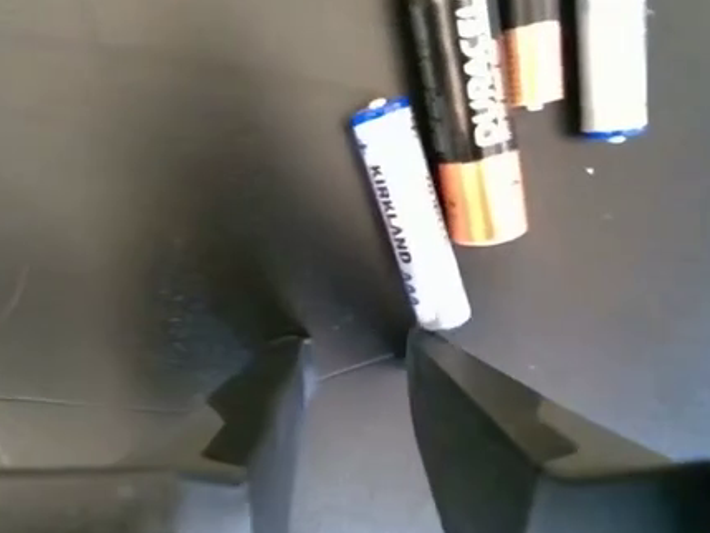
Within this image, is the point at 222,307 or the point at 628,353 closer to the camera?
the point at 222,307

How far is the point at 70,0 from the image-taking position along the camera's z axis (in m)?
0.089

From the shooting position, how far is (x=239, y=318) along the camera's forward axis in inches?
4.32

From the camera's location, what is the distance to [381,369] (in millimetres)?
120

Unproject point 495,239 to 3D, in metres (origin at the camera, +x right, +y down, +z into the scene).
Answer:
(0.026, -0.005, 0.102)

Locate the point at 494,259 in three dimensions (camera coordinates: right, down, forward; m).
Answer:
(0.030, -0.002, 0.120)

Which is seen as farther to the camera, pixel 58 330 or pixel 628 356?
pixel 628 356

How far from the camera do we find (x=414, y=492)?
131 millimetres

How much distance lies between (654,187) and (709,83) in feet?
0.080

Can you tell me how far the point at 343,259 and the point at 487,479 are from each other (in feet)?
0.177

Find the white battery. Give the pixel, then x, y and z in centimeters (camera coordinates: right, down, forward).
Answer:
(411, 214), at (1.0, -1.0, 10.1)

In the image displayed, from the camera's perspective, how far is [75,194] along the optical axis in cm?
9.6

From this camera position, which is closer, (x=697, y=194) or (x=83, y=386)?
(x=83, y=386)

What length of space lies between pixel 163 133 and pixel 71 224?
2.5cm

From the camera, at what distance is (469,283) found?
12.0 centimetres

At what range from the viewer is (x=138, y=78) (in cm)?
9.4

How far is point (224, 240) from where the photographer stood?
105 mm

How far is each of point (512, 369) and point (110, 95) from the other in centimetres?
10.4
